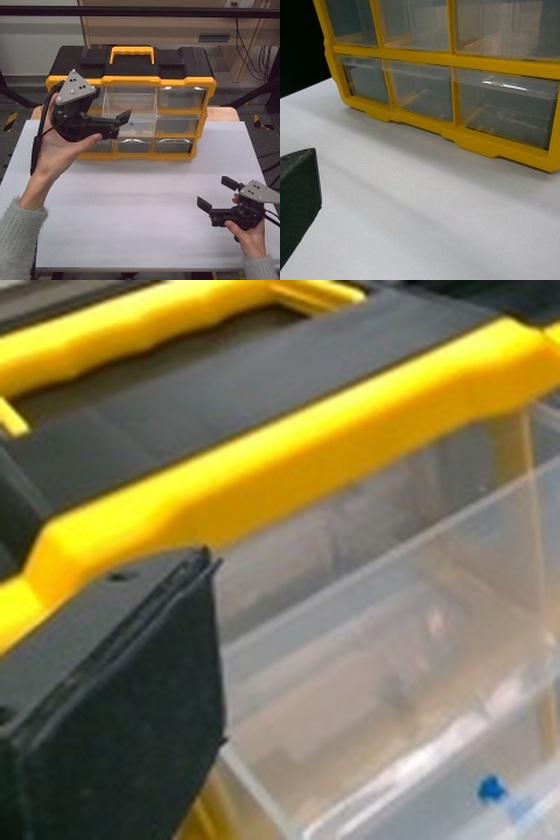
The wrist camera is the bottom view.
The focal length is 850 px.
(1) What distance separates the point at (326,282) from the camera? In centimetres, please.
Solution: Looks like 28.2 cm.
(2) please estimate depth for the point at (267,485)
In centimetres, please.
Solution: 19.3 cm or so.
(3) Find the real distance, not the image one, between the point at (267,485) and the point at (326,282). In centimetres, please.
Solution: Best guess: 11.9 cm.
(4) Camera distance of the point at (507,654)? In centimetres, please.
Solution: Maybe 22.6 cm.
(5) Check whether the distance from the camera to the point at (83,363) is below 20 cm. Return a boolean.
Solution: false
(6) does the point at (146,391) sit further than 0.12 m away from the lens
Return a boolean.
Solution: true
